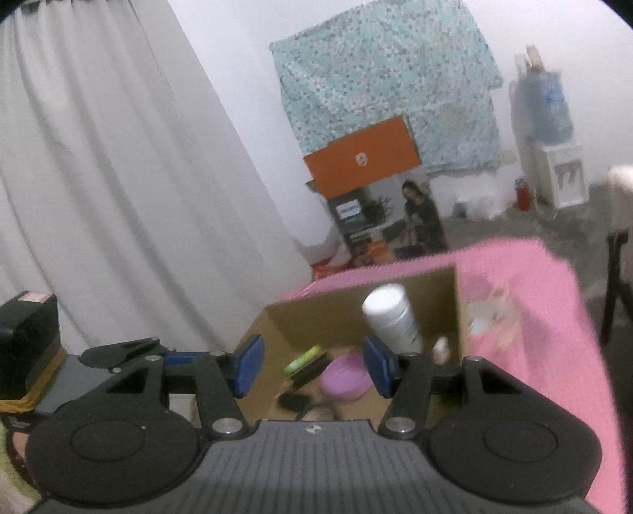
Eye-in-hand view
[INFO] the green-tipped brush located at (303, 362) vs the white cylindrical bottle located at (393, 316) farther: the green-tipped brush
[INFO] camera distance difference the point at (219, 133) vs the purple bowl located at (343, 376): 37.2 in
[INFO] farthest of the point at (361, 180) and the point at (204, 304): the point at (204, 304)
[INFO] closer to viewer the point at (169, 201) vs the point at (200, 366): the point at (200, 366)
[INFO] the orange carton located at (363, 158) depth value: 42.7 in
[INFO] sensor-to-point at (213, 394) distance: 2.7 in
